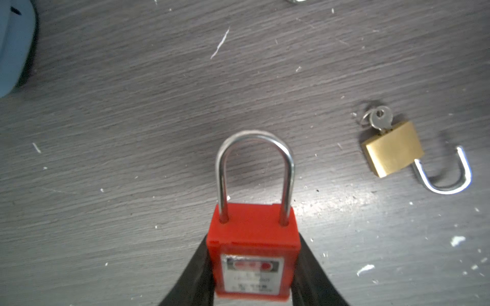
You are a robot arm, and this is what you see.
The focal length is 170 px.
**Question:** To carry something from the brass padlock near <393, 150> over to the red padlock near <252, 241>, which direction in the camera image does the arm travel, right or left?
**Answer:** Left.

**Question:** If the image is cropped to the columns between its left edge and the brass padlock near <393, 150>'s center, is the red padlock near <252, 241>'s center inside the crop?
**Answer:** Yes.

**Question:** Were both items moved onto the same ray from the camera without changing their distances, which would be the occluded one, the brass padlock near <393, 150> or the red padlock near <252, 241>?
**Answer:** The brass padlock.

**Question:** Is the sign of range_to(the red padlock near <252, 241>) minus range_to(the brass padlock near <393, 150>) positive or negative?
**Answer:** Negative.

